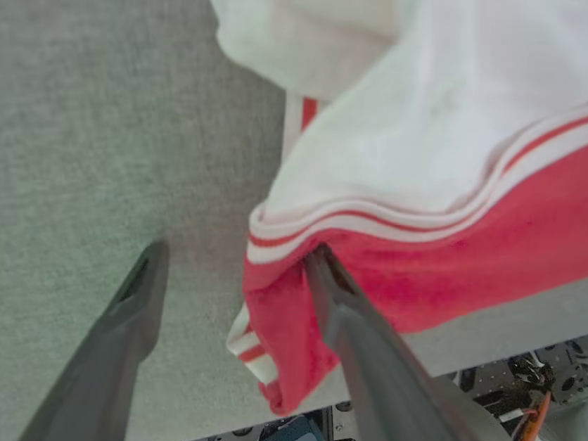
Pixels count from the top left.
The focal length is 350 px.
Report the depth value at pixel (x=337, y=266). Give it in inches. approximately 3.5 inches
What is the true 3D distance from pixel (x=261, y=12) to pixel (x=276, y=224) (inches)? approximately 1.9 inches
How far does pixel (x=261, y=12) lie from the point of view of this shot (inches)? approximately 2.7 inches
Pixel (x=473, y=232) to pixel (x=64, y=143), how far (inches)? approximately 4.7 inches
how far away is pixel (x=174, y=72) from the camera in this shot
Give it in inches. approximately 2.9 inches
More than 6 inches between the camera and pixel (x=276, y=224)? no
